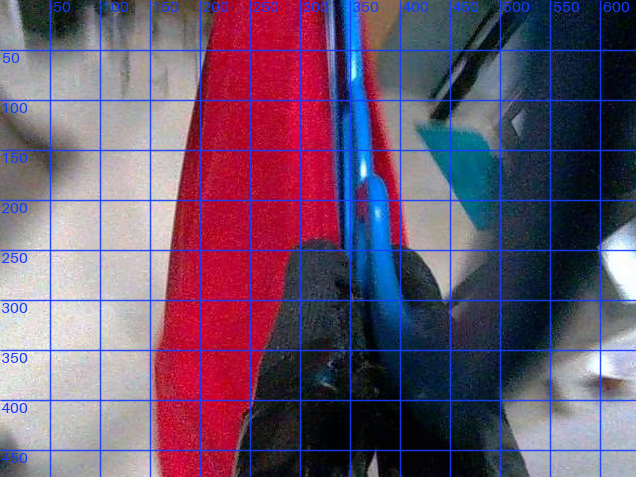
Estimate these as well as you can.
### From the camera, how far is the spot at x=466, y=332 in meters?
The depth is 0.07 m.

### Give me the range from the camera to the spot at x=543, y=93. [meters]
I'd say 0.06 m.

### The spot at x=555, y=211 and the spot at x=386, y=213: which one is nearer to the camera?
The spot at x=555, y=211 is in front.

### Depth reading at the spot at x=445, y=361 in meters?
0.07 m from the camera.

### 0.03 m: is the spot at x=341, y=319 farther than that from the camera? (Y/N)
Y

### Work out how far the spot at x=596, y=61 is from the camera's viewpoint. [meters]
About 0.06 m.

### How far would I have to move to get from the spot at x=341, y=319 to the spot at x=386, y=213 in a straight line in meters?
Best guess: 0.03 m.

